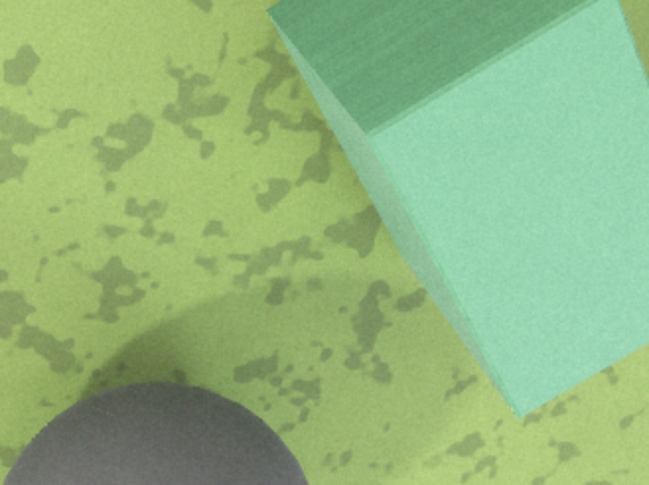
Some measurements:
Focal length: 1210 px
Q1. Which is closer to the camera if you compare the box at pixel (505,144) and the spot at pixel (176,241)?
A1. the box at pixel (505,144)

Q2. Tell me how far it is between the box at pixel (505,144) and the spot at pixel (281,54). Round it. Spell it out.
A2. seven centimetres

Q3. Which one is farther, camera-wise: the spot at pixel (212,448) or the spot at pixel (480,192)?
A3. the spot at pixel (212,448)

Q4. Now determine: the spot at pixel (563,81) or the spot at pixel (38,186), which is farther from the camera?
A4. the spot at pixel (38,186)

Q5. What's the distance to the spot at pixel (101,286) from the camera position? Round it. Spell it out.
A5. twenty-seven centimetres

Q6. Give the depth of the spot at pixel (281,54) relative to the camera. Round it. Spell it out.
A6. twenty-five centimetres

